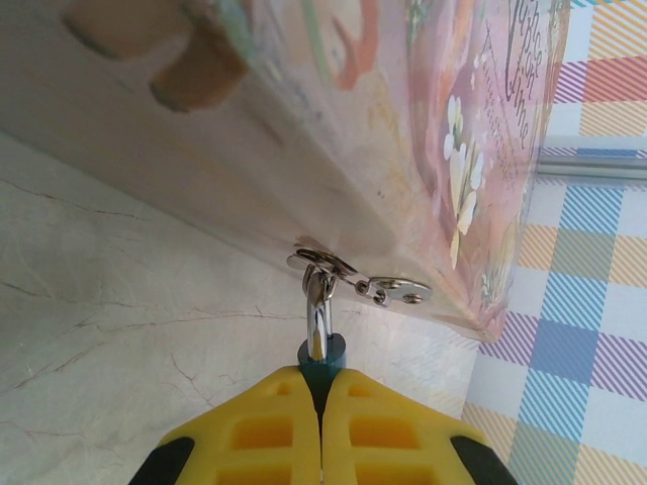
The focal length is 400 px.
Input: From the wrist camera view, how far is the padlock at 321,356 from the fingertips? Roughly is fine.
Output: From the fingertips, the distance to the padlock at 321,356 comes to 1 cm.
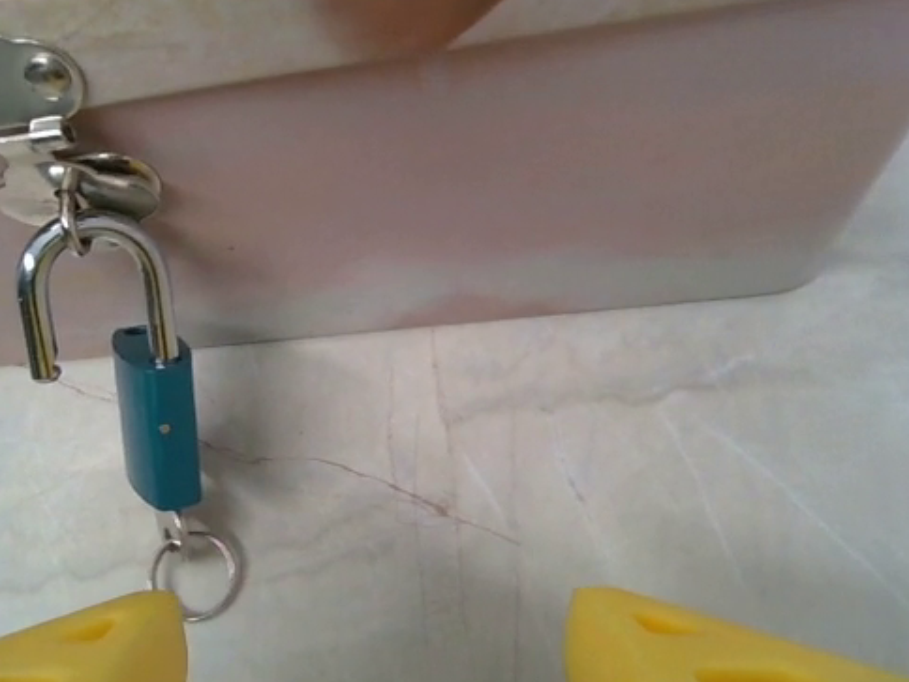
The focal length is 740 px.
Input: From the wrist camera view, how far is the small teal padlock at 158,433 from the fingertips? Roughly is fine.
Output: From the fingertips, the distance to the small teal padlock at 158,433 comes to 4 cm.
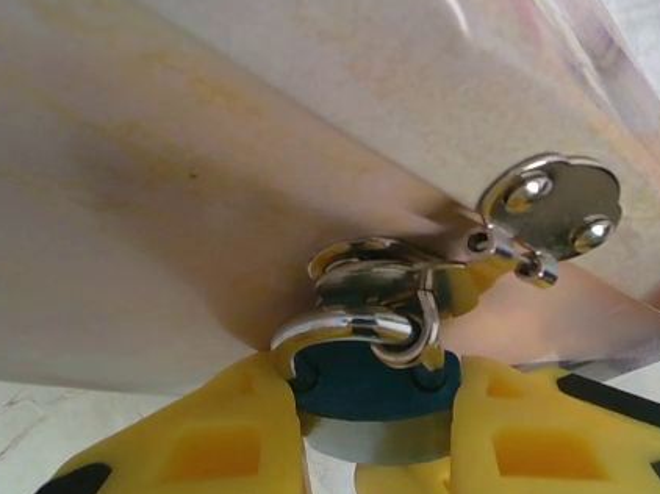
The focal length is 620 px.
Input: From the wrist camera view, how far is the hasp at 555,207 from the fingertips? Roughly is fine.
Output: From the fingertips, the distance to the hasp at 555,207 comes to 4 cm.
